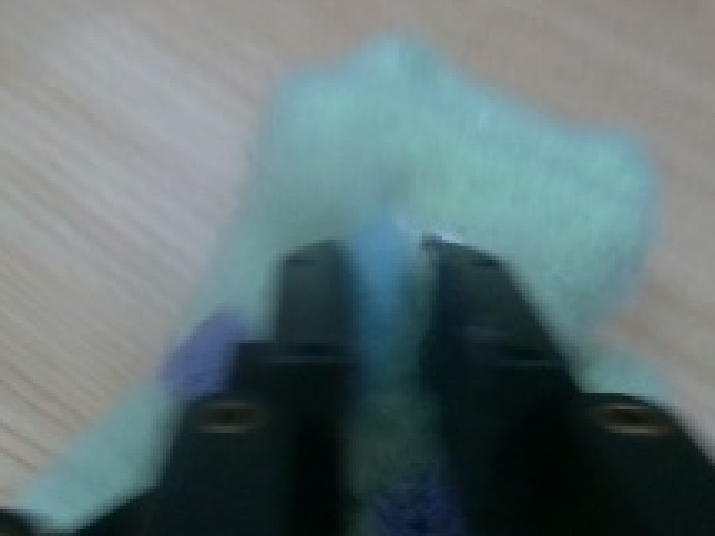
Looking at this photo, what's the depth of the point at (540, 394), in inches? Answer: 2.7 inches
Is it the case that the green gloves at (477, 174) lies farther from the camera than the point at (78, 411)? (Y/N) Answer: N
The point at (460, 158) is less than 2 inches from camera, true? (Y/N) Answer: N
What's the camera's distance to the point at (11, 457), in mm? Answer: 136 millimeters
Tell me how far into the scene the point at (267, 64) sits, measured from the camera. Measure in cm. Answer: 19.3 centimeters
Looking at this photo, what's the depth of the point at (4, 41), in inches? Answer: 7.4 inches
